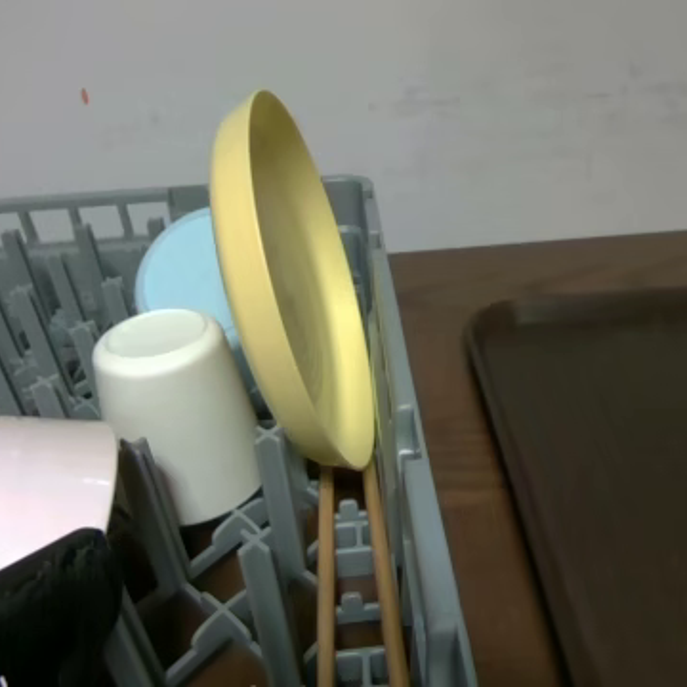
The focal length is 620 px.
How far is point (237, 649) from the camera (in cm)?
25.6
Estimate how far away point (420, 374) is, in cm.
43.3
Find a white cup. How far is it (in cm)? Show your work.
Position in the image: (172, 392)
Endpoints: (141, 316), (216, 516)
Apparent size = √((216 − 141)² + (516 − 316)²) = 214 px
Physical size ≈ 10.0 cm
Depth = focal length × physical size ÷ apparent size = 620 × 10.0 ÷ 214 = 29.0 cm
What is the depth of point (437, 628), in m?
0.16
